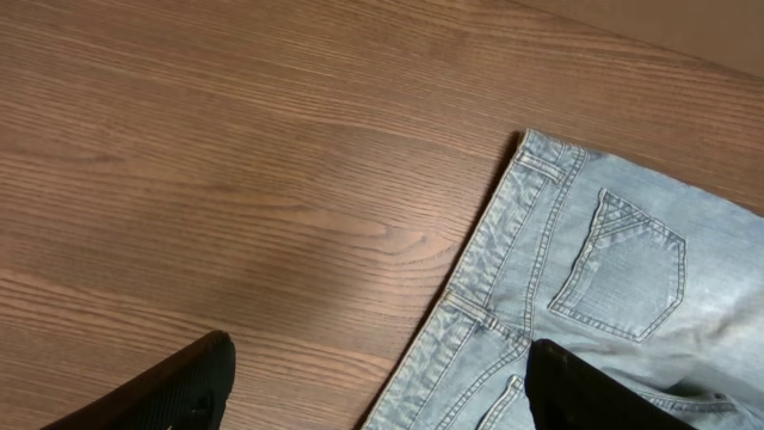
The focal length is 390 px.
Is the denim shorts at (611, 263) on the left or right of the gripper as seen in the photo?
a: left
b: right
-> b
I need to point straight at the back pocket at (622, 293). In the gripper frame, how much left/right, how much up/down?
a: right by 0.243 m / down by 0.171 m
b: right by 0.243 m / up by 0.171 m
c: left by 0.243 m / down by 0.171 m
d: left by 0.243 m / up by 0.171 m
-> a
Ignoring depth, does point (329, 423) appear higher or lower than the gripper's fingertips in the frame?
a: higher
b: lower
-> b
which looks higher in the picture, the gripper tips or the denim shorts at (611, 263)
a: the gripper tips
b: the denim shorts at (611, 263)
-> b
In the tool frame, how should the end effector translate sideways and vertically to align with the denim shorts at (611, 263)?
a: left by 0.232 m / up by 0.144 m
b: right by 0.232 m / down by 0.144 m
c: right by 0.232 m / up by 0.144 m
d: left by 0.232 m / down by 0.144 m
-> b
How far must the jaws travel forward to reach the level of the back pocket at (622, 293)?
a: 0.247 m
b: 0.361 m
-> a
